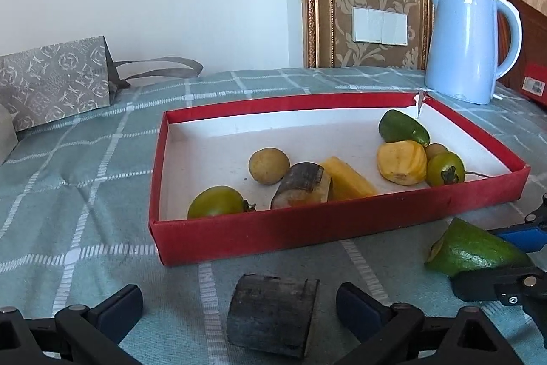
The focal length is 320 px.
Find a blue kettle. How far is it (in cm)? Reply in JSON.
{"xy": [463, 69], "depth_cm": 44.0}
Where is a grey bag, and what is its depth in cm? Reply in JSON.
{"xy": [50, 83], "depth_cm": 40.7}
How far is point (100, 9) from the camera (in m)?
0.588
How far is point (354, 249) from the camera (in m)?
0.187
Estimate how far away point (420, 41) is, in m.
0.683
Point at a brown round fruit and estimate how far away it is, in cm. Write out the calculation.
Location: (267, 165)
Edge pixels: (254, 179), (282, 151)
Size in pixels = sqrt((282 - 254)^2 + (179 - 151)^2) = 40 px
Real size: about 2.9 cm
Depth = focal length * real size / size in pixels = 320 * 2.9 / 40 = 23.2 cm
